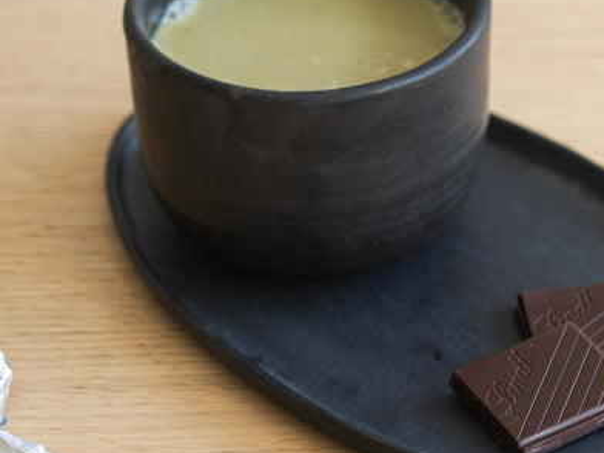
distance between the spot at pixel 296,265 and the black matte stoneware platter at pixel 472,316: 4.6 cm.
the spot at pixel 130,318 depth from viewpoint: 49.6 cm.
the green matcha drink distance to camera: 51.4 cm.
